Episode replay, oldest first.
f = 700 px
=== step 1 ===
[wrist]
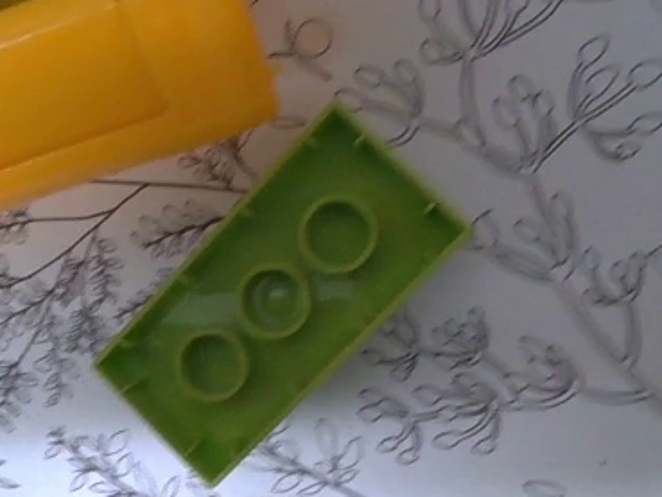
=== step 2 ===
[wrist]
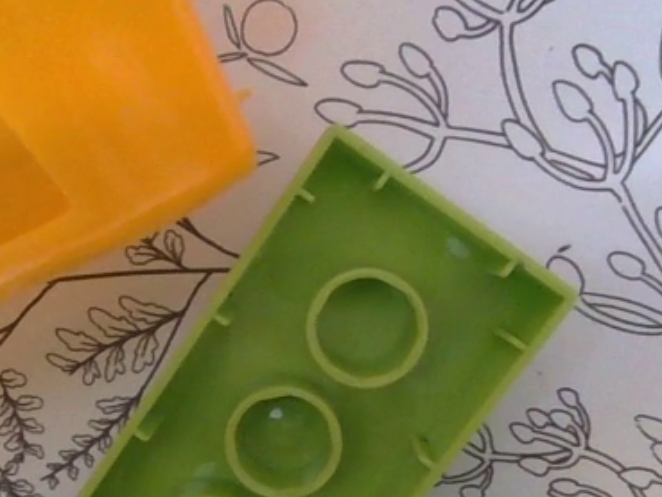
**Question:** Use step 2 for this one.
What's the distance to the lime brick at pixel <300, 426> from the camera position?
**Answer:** That's 7.9 cm.

